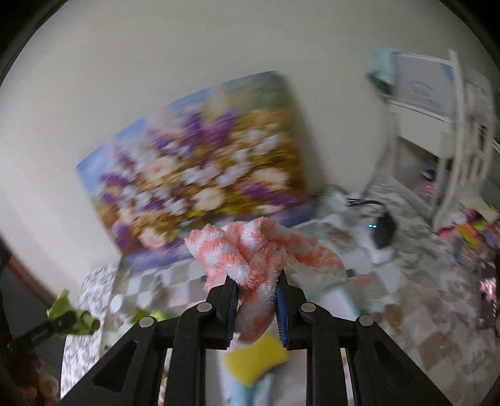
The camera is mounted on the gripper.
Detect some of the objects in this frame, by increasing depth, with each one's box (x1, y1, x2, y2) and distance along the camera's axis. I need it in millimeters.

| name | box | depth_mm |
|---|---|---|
| yellow sponge | [224, 333, 288, 387] | 246 |
| black electronic device | [372, 210, 397, 249] | 314 |
| white cup | [109, 294, 137, 322] | 333 |
| floral painting | [77, 72, 312, 270] | 415 |

